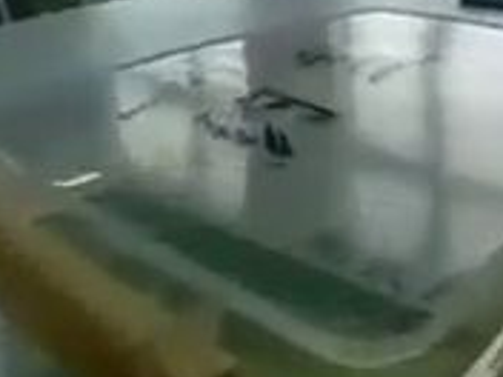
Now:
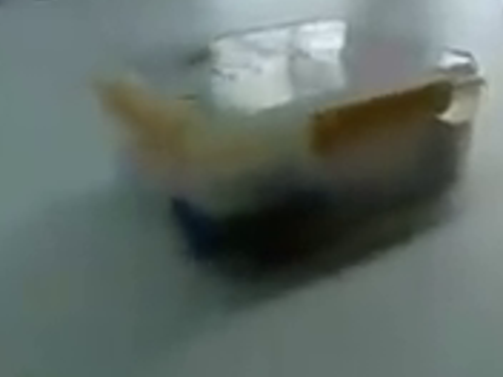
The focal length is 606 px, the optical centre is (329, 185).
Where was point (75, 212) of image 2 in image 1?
out of view
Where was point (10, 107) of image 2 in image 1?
out of view
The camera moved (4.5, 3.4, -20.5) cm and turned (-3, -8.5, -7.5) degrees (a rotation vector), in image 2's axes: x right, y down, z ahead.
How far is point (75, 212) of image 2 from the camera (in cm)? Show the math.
In image 1: out of view, so can't triangulate
Depth by eye ≈ 38.3 cm
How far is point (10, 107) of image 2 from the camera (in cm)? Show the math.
In image 1: out of view, so can't triangulate
Depth by eye ≈ 55.6 cm
